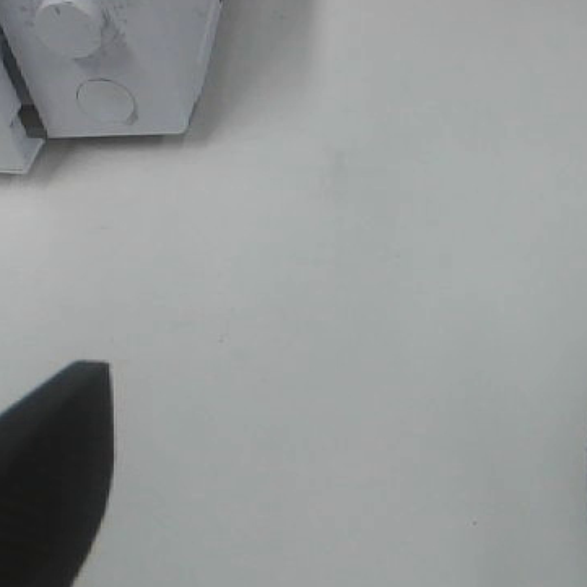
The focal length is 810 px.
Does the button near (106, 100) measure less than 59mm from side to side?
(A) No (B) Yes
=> (B) Yes
